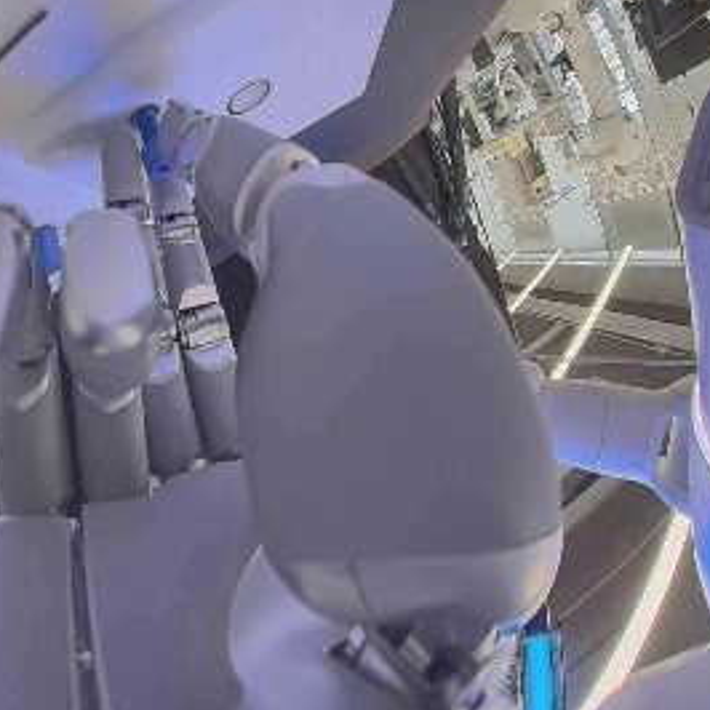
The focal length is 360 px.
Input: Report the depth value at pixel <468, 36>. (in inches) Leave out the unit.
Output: 9.7
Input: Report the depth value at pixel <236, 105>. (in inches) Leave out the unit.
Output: 5.5
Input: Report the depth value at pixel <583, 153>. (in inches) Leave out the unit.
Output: 108.1
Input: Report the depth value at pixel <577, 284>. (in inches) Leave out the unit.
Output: 154.2
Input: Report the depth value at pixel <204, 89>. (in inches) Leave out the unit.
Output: 4.5
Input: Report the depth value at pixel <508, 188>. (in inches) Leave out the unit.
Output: 122.8
